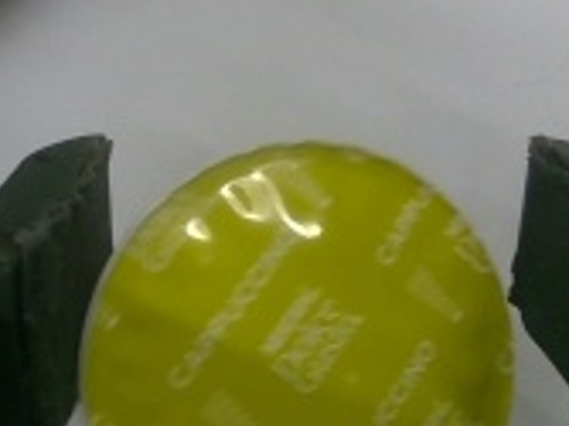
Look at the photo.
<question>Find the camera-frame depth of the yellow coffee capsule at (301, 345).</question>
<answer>The camera is 7.5 cm from the yellow coffee capsule at (301, 345).</answer>
